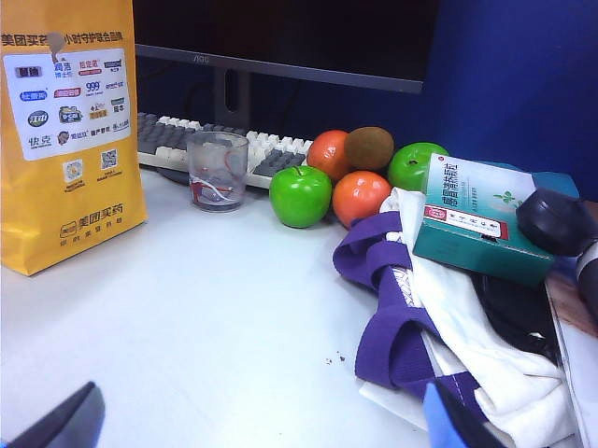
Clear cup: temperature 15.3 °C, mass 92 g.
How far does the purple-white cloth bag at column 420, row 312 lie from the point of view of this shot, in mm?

approximately 325 millimeters

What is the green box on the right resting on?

The white and purple cloth

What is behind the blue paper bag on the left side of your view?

The paper bag on the left is yellow-orange, not blue.

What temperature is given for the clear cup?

15.3 °C

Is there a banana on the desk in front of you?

No, there is no banana on the desk.

